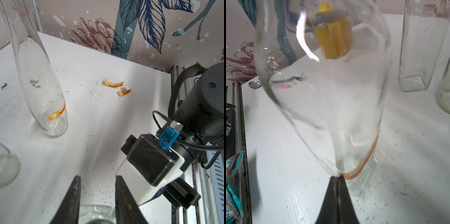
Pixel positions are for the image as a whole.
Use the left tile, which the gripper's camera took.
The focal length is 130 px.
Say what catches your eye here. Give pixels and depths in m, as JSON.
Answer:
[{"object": "orange label", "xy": [57, 113], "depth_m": 0.250}]

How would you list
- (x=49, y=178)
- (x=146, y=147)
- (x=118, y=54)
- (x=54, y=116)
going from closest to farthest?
(x=146, y=147)
(x=54, y=116)
(x=49, y=178)
(x=118, y=54)

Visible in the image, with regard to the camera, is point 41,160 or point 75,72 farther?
point 75,72

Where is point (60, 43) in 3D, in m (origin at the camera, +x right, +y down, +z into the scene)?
(-0.242, -0.299, 0.557)

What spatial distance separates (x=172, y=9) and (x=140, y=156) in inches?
21.19

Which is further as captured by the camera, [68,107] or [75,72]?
[75,72]

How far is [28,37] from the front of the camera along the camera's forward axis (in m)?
0.147

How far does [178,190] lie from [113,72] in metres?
0.436

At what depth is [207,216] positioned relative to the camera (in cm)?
31.8

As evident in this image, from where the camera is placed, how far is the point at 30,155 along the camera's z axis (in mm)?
299

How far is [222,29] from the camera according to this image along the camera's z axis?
0.478m

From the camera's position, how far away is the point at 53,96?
0.732 ft

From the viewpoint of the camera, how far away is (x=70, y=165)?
0.307 meters

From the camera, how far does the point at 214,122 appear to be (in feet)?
0.460

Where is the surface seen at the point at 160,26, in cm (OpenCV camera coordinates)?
(18.3, -31.0, 50.5)

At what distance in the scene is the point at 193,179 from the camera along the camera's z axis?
363 mm

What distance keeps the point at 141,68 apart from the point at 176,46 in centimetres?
15.6

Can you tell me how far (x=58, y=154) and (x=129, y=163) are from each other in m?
0.261
